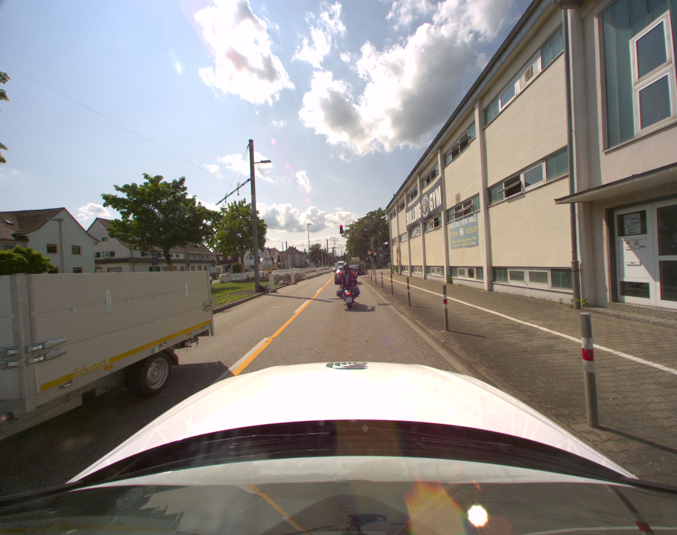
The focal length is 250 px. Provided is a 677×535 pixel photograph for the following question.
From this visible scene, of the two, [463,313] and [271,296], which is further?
[271,296]

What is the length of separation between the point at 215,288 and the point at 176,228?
20123mm

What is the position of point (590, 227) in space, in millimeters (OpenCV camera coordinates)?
(6039, -918, 6195)

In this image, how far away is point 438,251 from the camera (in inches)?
644

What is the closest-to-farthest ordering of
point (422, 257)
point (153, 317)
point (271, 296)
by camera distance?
point (153, 317) → point (271, 296) → point (422, 257)

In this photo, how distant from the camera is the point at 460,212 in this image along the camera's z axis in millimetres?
13925

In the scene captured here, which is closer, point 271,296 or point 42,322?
point 42,322

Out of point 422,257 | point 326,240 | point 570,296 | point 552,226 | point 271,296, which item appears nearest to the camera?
point 570,296

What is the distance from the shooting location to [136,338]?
2.91m

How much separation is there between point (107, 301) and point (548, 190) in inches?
391

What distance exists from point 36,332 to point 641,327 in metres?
8.61

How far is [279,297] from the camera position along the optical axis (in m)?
13.5

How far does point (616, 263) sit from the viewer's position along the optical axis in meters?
5.77

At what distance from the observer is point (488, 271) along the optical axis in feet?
34.6

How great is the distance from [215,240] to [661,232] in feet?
130

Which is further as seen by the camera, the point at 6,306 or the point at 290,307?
the point at 290,307

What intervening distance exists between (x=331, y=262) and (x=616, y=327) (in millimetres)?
61897

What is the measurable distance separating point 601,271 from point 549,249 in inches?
61.9

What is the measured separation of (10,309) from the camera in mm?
2432

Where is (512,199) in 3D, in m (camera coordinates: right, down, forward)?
(5.96, -2.32, 8.91)

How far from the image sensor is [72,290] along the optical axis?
95.0 inches

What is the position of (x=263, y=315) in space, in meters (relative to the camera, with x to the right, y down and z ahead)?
(-2.69, 1.66, 8.57)

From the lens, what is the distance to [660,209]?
6.05 m
